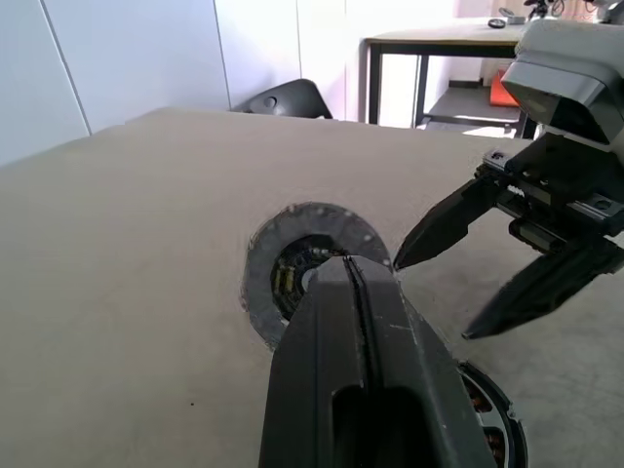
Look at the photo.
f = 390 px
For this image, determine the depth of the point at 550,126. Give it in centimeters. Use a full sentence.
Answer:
Looking through the camera, the point at 550,126 is about 18.1 cm away.
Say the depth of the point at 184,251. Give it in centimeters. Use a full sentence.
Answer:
The camera is separated from the point at 184,251 by 32.9 cm.
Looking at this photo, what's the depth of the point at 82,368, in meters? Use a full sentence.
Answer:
In camera coordinates, the point at 82,368 has a depth of 0.229 m.
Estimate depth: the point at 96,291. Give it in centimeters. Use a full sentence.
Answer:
The point at 96,291 lies at roughly 29.0 cm from the camera.
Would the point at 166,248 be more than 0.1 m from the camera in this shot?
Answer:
yep
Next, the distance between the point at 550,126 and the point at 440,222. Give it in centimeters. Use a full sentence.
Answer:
The estimated distance from the point at 440,222 to the point at 550,126 is 7.2 cm.
